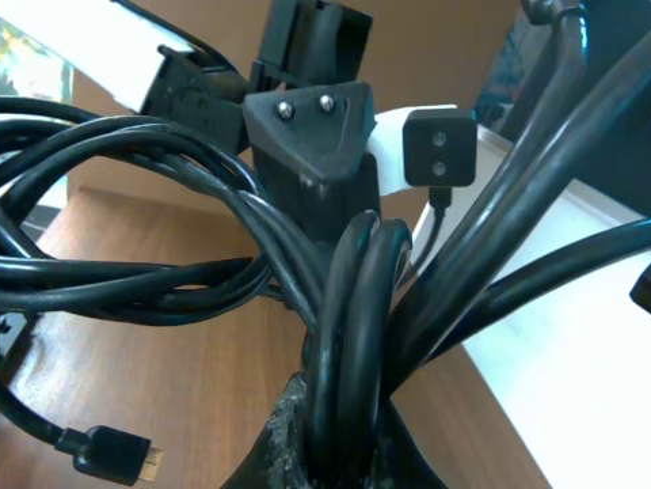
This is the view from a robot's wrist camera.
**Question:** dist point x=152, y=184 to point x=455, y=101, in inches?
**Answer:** 28.4

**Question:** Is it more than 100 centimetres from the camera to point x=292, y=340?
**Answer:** no

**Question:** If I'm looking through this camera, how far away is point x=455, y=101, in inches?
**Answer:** 40.3

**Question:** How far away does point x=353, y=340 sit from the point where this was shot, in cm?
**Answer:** 7.3

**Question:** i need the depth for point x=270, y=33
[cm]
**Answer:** 30.9

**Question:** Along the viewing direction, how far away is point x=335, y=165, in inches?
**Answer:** 7.3

